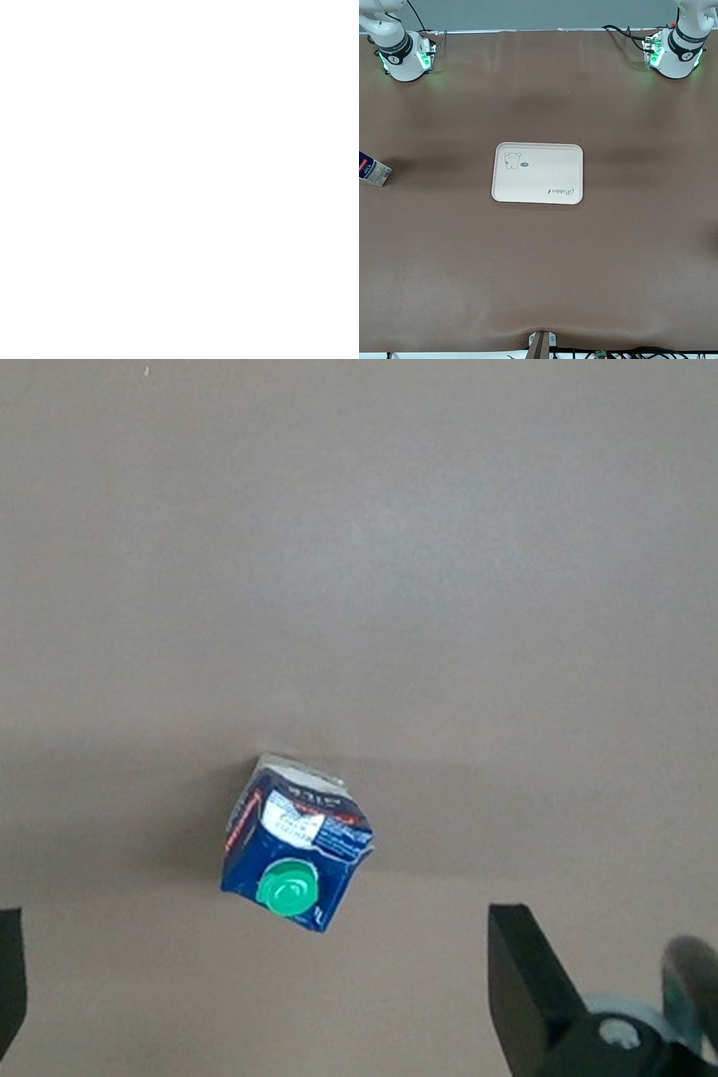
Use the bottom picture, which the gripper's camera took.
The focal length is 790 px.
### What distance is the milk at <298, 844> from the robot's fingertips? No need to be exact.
approx. 0.28 metres

